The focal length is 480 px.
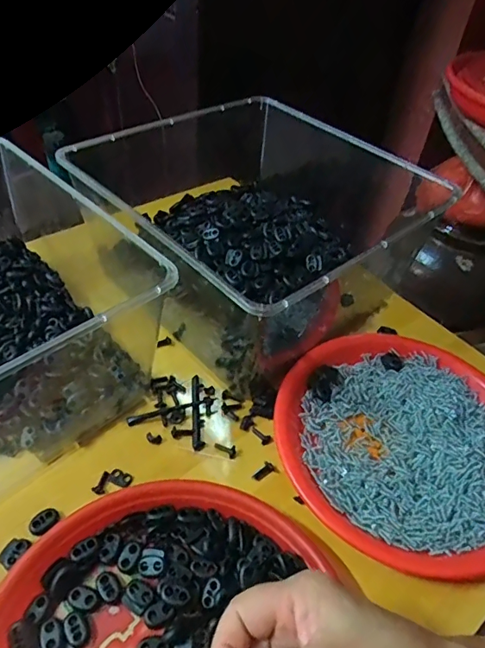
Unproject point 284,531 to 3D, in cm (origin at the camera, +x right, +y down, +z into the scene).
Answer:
(3.0, 15.0, 35.1)

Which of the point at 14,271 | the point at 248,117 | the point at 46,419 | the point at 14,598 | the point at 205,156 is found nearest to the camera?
the point at 14,598

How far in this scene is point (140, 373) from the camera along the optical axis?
17.78 inches

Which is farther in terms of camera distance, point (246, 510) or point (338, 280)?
point (338, 280)

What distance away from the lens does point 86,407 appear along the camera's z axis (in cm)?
41.7

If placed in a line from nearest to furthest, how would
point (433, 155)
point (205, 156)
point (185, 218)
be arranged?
point (185, 218), point (205, 156), point (433, 155)

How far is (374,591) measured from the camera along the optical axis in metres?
0.35

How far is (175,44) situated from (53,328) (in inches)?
23.50

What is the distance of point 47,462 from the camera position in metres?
0.40

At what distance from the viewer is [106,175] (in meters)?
1.08

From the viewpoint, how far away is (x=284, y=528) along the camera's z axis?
0.35 meters

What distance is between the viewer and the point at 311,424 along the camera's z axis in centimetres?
43.7

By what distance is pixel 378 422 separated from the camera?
0.45 m

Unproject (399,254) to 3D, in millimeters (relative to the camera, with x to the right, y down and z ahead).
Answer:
(346, -154, 1071)

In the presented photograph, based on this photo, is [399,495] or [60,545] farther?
[399,495]

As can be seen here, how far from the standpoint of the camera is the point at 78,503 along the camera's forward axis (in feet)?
1.23

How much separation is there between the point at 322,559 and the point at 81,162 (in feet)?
3.21

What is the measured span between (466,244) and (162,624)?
0.96 metres

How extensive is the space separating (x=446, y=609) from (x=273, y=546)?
0.432 ft

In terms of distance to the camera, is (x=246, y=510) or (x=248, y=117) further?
(x=248, y=117)

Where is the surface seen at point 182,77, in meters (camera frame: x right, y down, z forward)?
(-0.105, -0.430, 0.845)

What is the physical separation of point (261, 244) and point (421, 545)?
31.4cm

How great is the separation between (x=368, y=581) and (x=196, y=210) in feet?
1.36
